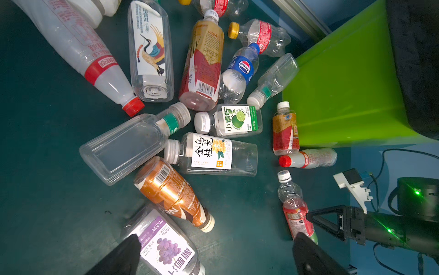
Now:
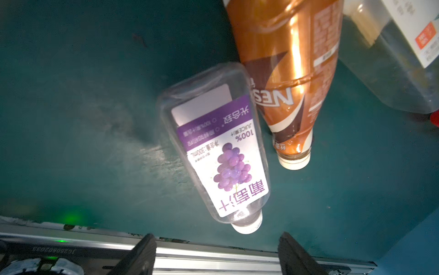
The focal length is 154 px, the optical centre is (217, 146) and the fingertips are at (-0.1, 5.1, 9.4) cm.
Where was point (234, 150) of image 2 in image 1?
[164, 240]
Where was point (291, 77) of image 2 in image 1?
[173, 202]
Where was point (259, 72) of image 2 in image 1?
[162, 205]
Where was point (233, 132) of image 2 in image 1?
[159, 232]
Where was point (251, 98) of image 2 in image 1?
[162, 214]
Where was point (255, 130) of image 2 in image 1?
[171, 226]
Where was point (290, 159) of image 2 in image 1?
[202, 227]
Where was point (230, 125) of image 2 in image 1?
[156, 231]
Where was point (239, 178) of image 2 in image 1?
[173, 252]
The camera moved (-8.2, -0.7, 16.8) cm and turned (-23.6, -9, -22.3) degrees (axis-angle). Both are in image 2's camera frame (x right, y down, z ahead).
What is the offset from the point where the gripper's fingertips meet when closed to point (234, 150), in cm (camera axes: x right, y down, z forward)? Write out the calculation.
Match in image 1: (164, 240)
Lens distortion: small
Without the rotation = (164, 240) rotated by (23.6, 9, 22.3) degrees = (179, 148)
Disparity in x = 179 - 234 = -55 px
Pixels from centre = 179 - 217 = -38 px
Depth = (focal length · move right - pixels from centre · move ahead) / disparity = (154 · (-8.2) - (-38) · 16.8) / (-55) = (-1262.8 - (-638.4)) / (-55) = -624.4 / (-55) = 11.4 cm
Right of the camera = (x - centre x) · depth / focal length = (234 - 217) · 11.4 / 154 = 1.3 cm
Down from the camera = (y - centre y) · depth / focal length = (150 - 146) · 11.4 / 154 = 0.3 cm
Offset = (right, down, depth) - fingertips = (1.3, 0.3, 11.4) - (-0.1, 5.1, 9.4) = (1.4, -4.8, 2.0) cm
If I closed now, would that point be between the fingertips? no
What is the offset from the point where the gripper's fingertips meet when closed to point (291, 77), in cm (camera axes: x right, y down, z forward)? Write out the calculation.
Match in image 1: (173, 202)
Lens distortion: small
Without the rotation = (173, 202) rotated by (23.6, 9, 22.3) degrees = (195, 122)
Disparity in x = 195 - 291 = -96 px
Pixels from centre = 195 - 217 = -22 px
Depth = (focal length · move right - pixels from centre · move ahead) / disparity = (154 · (-8.2) - (-22) · 16.8) / (-96) = (-1262.8 - (-369.6)) / (-96) = -893.2 / (-96) = 9.3 cm
Right of the camera ≈ 4.5 cm
Down from the camera ≈ -3.9 cm
Offset = (right, down, depth) - fingertips = (4.5, -3.9, 9.3) - (-0.1, 5.1, 9.4) = (4.6, -9.0, -0.1) cm
If I closed now, would that point be between the fingertips? no
